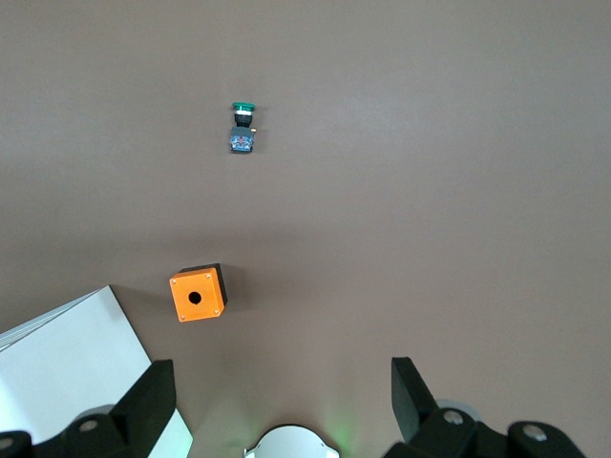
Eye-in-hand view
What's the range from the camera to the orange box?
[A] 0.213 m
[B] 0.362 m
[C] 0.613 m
C
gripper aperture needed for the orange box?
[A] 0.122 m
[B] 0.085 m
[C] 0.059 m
B
